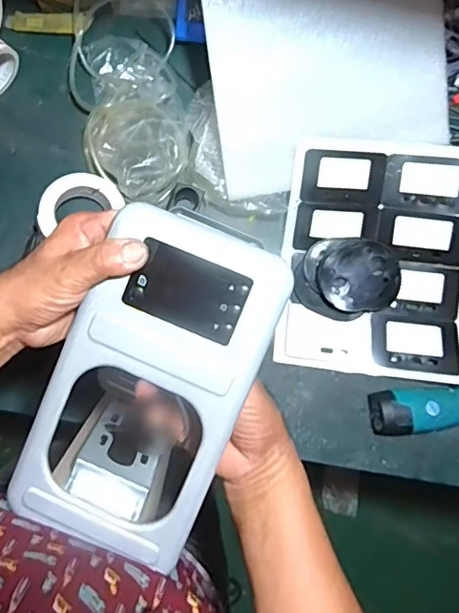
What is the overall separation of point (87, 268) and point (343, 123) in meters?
0.466

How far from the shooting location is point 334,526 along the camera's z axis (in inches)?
59.10

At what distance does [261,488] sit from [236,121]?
44.3cm

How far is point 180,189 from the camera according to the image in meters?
0.718

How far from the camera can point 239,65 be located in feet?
2.099

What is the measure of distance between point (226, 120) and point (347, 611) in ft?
1.721

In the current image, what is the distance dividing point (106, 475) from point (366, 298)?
0.411 metres

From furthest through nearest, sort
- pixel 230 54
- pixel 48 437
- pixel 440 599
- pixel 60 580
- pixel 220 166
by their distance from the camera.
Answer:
pixel 440 599 > pixel 220 166 > pixel 230 54 > pixel 48 437 > pixel 60 580

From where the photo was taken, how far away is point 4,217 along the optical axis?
72.2 centimetres

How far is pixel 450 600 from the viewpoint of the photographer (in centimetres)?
153.9

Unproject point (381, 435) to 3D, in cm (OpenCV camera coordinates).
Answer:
(19.8, 16.4, 77.4)

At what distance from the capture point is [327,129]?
691 mm

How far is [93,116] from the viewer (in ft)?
2.320

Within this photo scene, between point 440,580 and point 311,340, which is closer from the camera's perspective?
point 311,340

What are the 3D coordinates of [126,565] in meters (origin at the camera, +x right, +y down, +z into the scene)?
(-0.073, 0.175, 0.396)

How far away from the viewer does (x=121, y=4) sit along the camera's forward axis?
71.0cm

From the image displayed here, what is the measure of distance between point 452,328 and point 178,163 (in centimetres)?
42.8

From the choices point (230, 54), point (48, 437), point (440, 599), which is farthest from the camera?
point (440, 599)

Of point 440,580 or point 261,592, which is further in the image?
point 440,580

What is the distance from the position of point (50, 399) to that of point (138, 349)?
0.077 m

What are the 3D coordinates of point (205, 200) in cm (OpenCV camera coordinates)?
(-3.4, -15.2, 74.1)

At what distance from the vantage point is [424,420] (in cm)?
71.8

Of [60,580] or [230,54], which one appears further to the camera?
[230,54]
